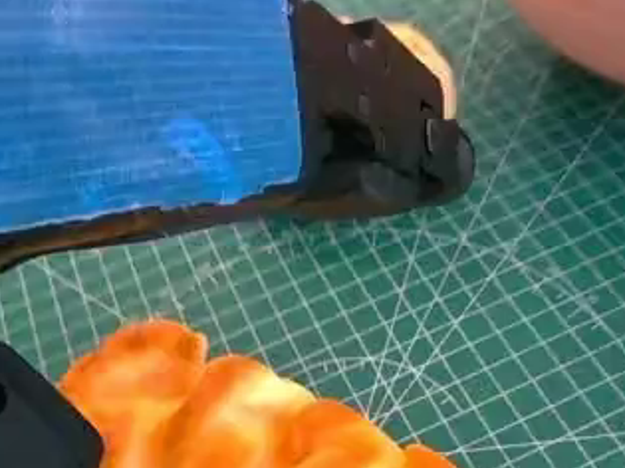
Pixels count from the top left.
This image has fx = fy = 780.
### How far off is the spot at pixel x=354, y=336 from whoever took this picture?
Approx. 24.4 centimeters.

### Work out how far the spot at pixel x=622, y=419 is from the camera's viewpoint.
Approx. 21.4 centimeters.

### Is the spot at pixel x=536, y=10 nearer to the camera than the spot at pixel x=554, y=381, or the other way round?
The spot at pixel x=554, y=381.

### Quick one: depth of the spot at pixel x=417, y=346?
Approx. 23.8 centimeters.

### What's the camera's distance to the spot at pixel x=618, y=330?
Approx. 23.3 centimeters.

### Let me know the depth of the spot at pixel x=409, y=351.
Approx. 23.7 centimeters.

### Tell me the distance between the spot at pixel x=618, y=330 and the spot at pixel x=354, y=336.
Approx. 8.0 centimeters.

